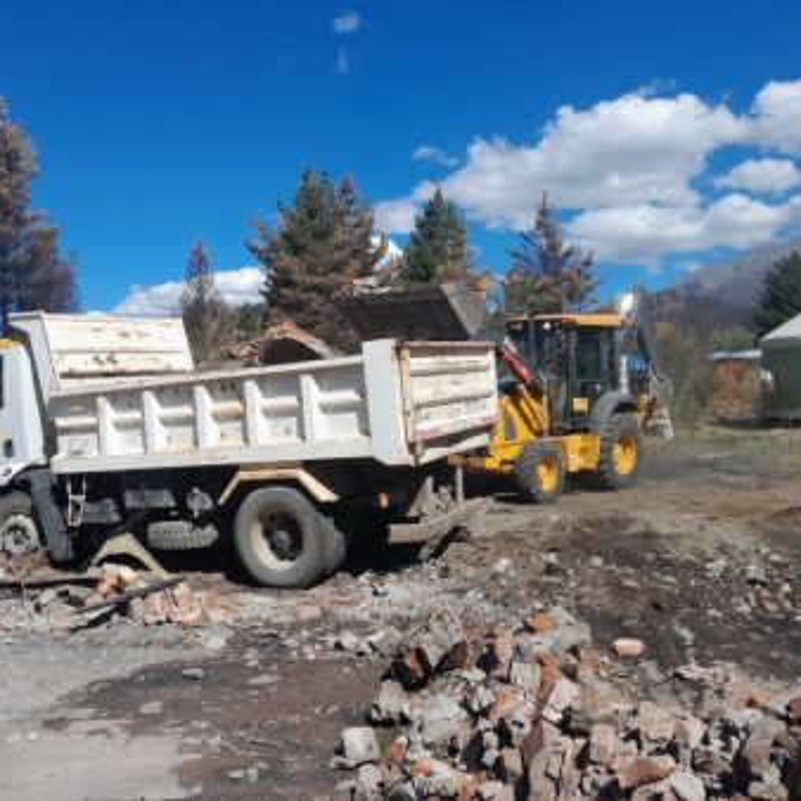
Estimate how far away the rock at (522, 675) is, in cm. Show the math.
Edges: (526, 662), (526, 692)
Physical size: about 15.3 cm
Apparent size = 692 - 662 = 30 px
Focal length: about 1010 px
Distance = focal length * physical size / apparent size = 1010 * 15.3 / 30 = 515.1 cm
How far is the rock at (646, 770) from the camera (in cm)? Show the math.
Edges: (617, 779), (674, 761)
Physical size: about 23.1 cm
Apparent size = sqrt((674 - 617)^2 + (779 - 761)^2) = 60 px
Distance = focal length * physical size / apparent size = 1010 * 23.1 / 60 = 388.9 cm
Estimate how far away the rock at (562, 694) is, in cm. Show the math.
Edges: (570, 679), (555, 709)
Physical size: about 15.5 cm
Apparent size = sqrt((570 - 555)^2 + (709 - 679)^2) = 34 px
Distance = focal length * physical size / apparent size = 1010 * 15.5 / 34 = 460.4 cm
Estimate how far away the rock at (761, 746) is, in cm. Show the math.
Edges: (773, 716), (746, 777)
Physical size: about 25.5 cm
Apparent size = sqrt((773 - 746)^2 + (777 - 716)^2) = 67 px
Distance = focal length * physical size / apparent size = 1010 * 25.5 / 67 = 384.4 cm
